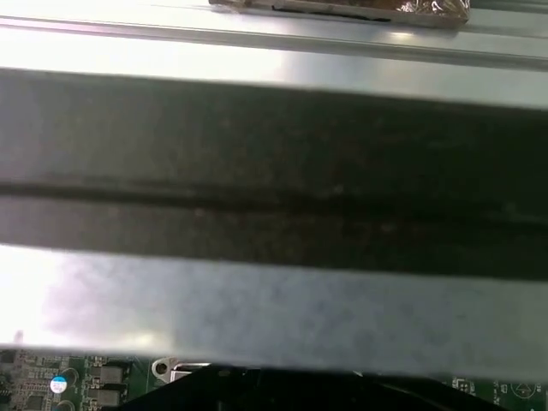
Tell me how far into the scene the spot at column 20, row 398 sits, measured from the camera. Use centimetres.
16.1 centimetres
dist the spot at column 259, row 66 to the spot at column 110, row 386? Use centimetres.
19.2 centimetres
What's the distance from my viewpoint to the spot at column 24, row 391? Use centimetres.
16.1 centimetres
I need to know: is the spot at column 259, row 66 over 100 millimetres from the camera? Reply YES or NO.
YES
